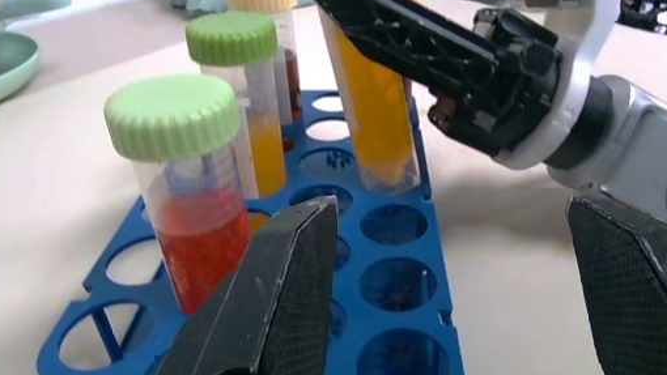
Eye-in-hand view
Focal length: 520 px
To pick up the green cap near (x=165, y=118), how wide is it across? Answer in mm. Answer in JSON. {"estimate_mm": 33}
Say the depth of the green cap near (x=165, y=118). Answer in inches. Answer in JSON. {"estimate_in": 5.1}
